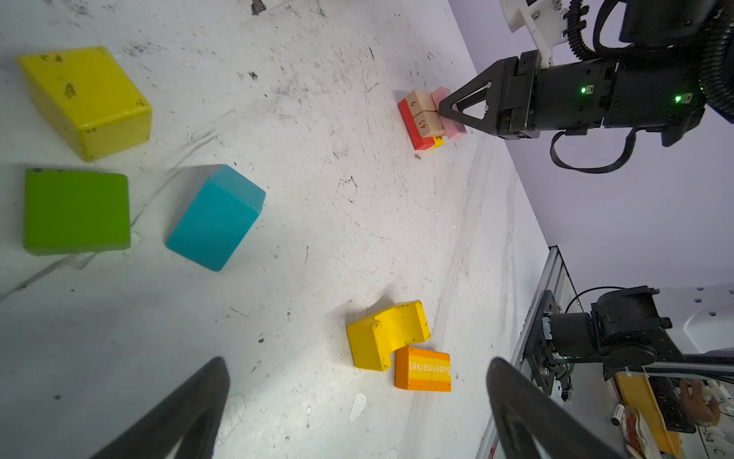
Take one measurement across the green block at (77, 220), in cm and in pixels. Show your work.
Actual size ≈ 3.2 cm
Endpoints: (77, 171), (77, 252)
Apparent size = 252 - 171 = 81 px
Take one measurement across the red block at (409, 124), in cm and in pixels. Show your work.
Actual size ≈ 5.8 cm
Endpoints: (399, 110), (428, 149)
Apparent size = sqrt((428 - 399)^2 + (149 - 110)^2) = 49 px
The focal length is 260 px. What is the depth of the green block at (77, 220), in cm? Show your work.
Depth = focal length * actual size / apparent size = 260 * 3.2 / 81 = 10.3 cm
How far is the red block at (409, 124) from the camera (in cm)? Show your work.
Depth = focal length * actual size / apparent size = 260 * 5.8 / 49 = 30.8 cm
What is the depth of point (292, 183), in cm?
19.4
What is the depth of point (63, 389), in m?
0.100
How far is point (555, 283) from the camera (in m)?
0.577
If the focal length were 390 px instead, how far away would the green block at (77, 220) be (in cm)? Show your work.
Depth = focal length * actual size / apparent size = 390 * 3.2 / 81 = 15.4 cm
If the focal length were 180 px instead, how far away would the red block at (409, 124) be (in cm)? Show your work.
Depth = focal length * actual size / apparent size = 180 * 5.8 / 49 = 21.3 cm
